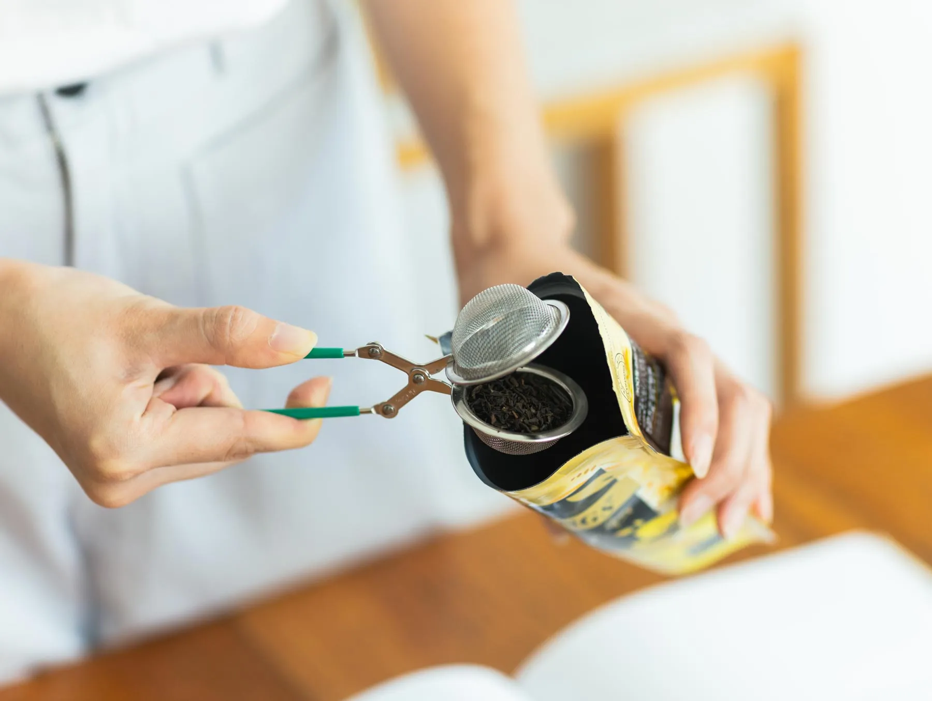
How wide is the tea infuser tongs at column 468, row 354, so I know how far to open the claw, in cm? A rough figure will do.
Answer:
5 cm or so.
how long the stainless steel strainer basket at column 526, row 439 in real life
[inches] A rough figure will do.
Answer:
Around 2 in long.
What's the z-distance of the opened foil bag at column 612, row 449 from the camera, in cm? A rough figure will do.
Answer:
57 cm or so.
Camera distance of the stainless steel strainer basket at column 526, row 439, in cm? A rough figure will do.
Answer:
It's about 57 cm away.
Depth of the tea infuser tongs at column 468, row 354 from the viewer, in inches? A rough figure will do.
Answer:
23 in.
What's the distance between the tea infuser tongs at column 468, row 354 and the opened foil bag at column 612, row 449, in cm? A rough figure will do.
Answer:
Best guess: 6 cm.
